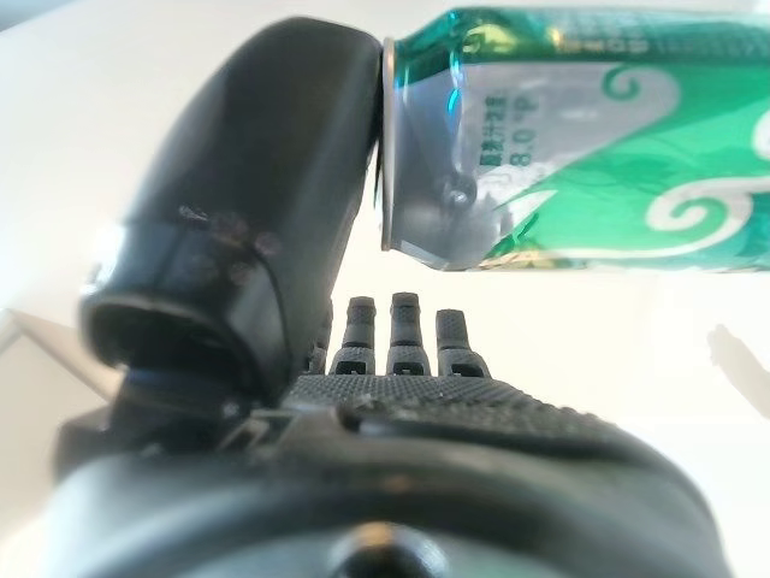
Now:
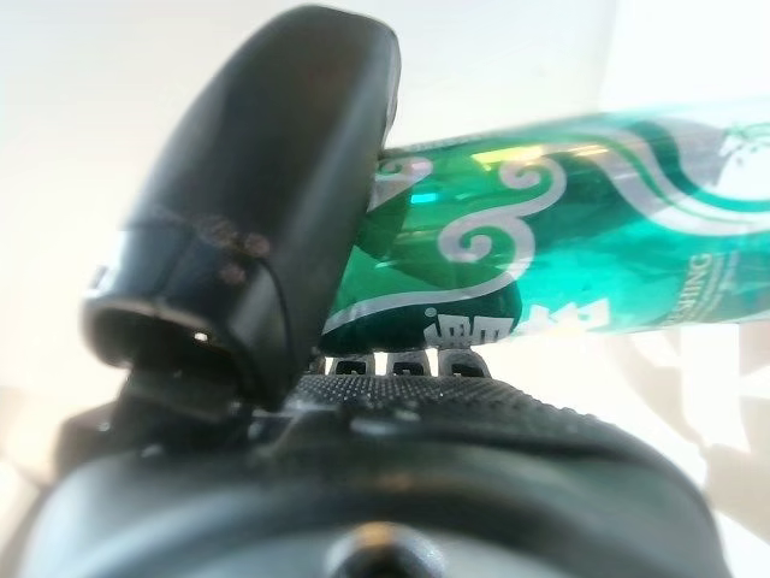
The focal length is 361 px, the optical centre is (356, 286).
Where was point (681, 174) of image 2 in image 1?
out of view
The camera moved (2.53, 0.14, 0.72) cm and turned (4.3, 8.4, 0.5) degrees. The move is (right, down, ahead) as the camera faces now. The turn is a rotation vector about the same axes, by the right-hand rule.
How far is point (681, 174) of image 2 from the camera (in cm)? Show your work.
Same point in image 1: out of view, so can't triangulate
Estimated depth ≈ 8.3 cm
